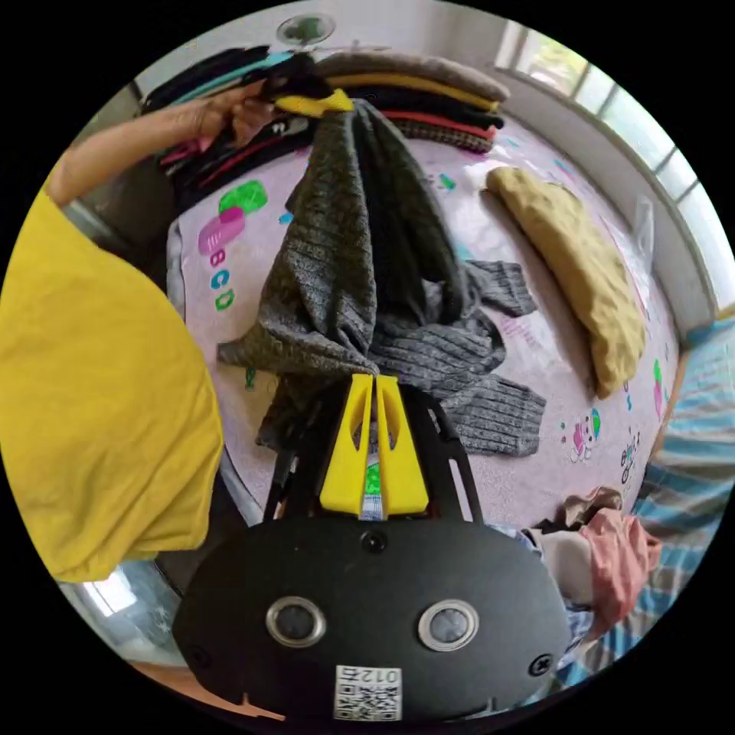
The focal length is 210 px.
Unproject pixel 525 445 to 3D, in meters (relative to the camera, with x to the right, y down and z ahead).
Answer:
(0.290, 0.131, 0.320)

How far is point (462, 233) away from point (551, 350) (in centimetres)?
32.0

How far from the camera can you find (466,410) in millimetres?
323

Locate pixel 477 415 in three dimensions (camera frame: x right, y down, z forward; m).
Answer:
(0.181, 0.067, 0.326)

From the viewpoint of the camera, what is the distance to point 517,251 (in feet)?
1.282

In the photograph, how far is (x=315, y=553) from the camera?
4.0 centimetres

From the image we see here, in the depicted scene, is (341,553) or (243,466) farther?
(243,466)

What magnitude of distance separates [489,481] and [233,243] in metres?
0.718

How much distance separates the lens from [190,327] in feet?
1.129

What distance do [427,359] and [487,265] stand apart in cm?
26.7

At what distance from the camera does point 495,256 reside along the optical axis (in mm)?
383

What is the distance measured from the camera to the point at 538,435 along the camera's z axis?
1.085 feet

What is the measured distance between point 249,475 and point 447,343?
0.387 m

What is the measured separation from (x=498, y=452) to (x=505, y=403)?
3.47 inches

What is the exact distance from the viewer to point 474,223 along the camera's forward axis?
396mm

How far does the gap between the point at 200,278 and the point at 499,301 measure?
634 mm

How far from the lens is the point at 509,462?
32.2 centimetres

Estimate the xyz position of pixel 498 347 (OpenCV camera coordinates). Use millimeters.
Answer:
(227, -47, 332)

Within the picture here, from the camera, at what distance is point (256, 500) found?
30.2cm
